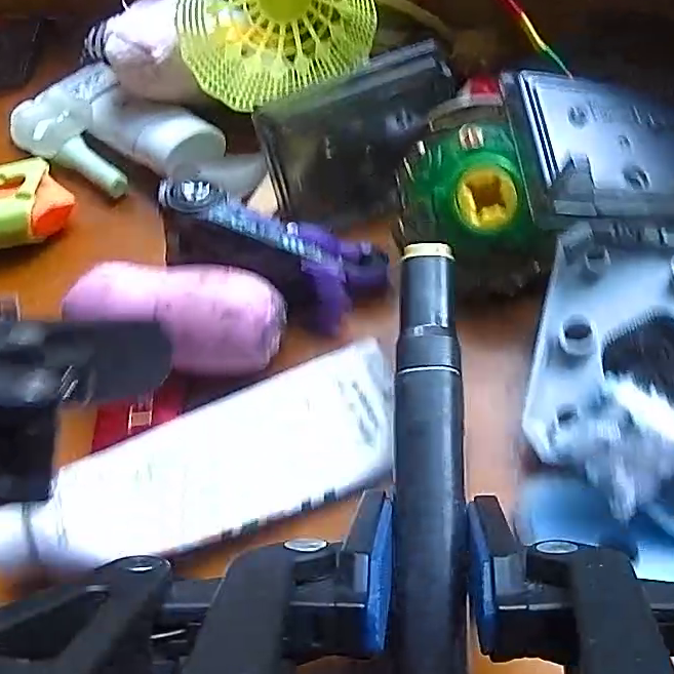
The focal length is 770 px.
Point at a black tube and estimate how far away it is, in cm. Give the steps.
Pixel: (431, 511)
Edges: (395, 483), (462, 482)
Apparent size = sqrt((462 - 395)^2 + (483 - 482)^2) = 67 px
Actual size: about 1.2 cm
Distance from the camera = focal length * actual size / apparent size = 770 * 1.2 / 67 = 13.8 cm
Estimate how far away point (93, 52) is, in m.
0.33
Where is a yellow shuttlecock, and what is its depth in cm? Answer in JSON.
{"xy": [277, 10], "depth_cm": 23.0}
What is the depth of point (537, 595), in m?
0.09
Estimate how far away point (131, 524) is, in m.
0.17
